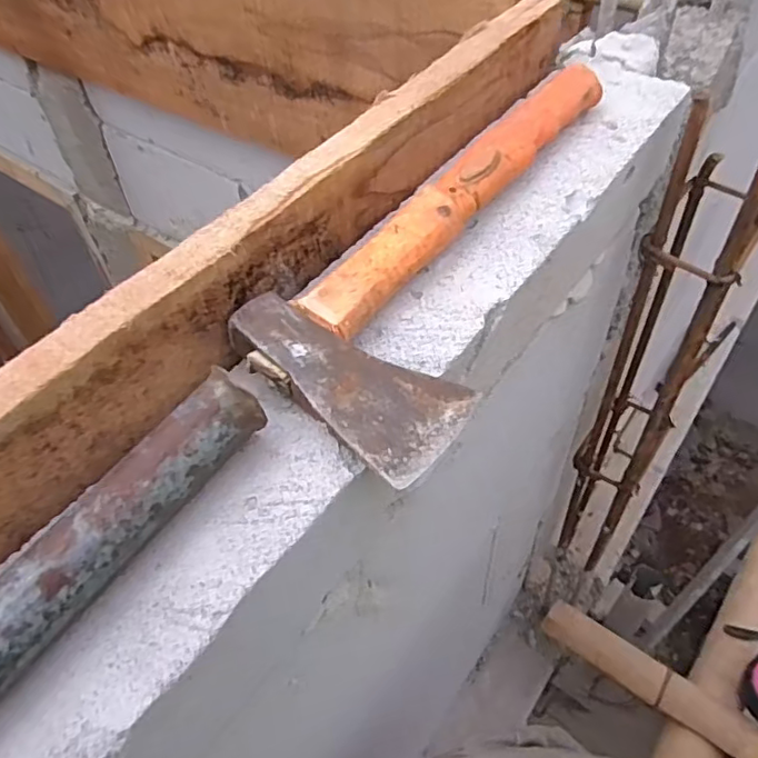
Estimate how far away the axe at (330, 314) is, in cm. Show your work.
Edge pixels: (237, 347), (598, 78)
Actual span ≈ 19.9 cm
Apparent span = √((598 - 237)² + (347 - 78)²) = 450 px
Focal length ≈ 630 px
Distance = focal length · actual span / apparent span = 630 · 19.9 / 450 = 27.9 cm
